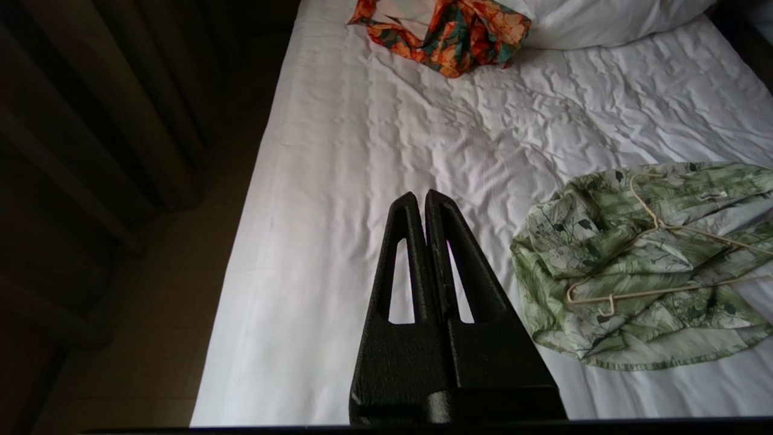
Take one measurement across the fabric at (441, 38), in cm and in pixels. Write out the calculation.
Real size ≈ 36.6 cm
Opposite edges: (371, 38), (523, 38)
Size in the image = 523 − 371 = 152 px
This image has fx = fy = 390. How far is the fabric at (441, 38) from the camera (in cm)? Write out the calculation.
Depth = focal length × real size ÷ size in the image = 390 × 36.6 ÷ 152 = 93.9 cm
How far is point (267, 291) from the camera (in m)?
0.607
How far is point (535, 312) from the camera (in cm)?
58.6
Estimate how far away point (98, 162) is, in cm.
117.2
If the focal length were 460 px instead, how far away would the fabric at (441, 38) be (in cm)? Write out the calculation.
Depth = focal length × real size ÷ size in the image = 460 × 36.6 ÷ 152 = 110.8 cm
